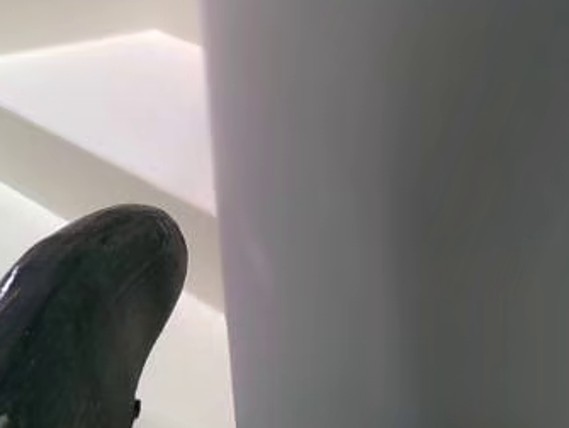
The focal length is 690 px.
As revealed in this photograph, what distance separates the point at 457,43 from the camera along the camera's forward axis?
44 mm

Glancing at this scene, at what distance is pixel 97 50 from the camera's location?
272 mm

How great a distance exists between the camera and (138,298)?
8.5cm

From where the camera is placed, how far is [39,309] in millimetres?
66

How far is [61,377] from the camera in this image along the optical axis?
2.64 inches

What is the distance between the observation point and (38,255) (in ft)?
0.237
